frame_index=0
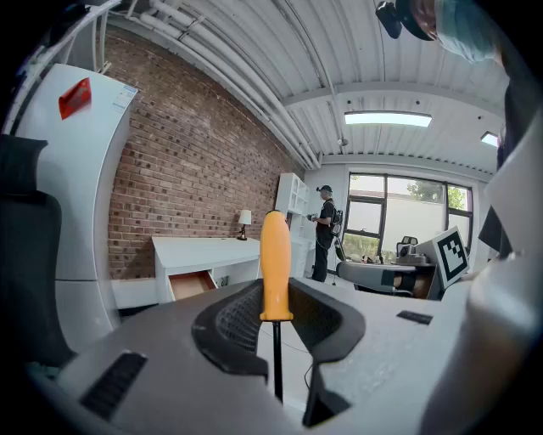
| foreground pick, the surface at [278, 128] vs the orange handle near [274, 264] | The orange handle near [274, 264]. |
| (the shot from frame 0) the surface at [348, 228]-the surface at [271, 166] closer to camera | The surface at [271, 166]. |
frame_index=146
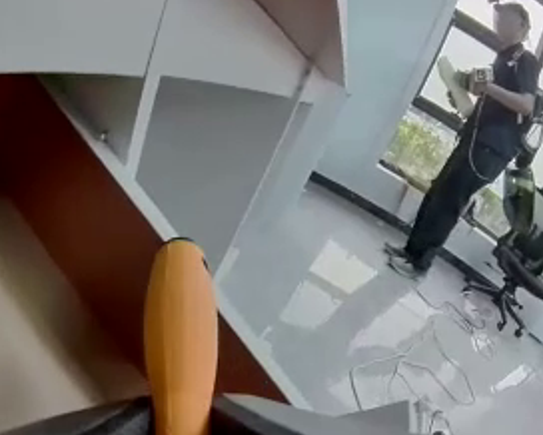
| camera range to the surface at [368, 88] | 2.60 m. |
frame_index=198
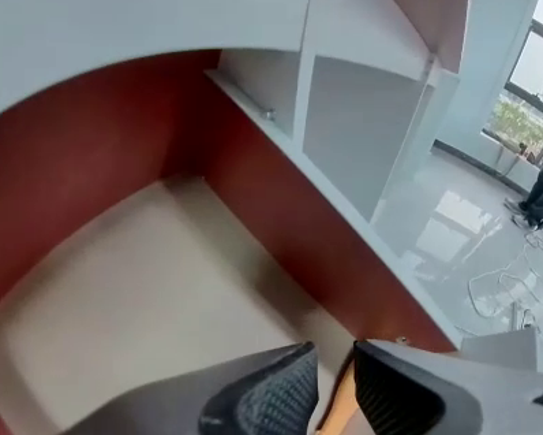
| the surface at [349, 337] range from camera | 0.17 m. |
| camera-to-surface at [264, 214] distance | 0.17 m. |
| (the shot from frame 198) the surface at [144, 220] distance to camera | 0.18 m. |
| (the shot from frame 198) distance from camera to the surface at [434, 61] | 0.36 m. |
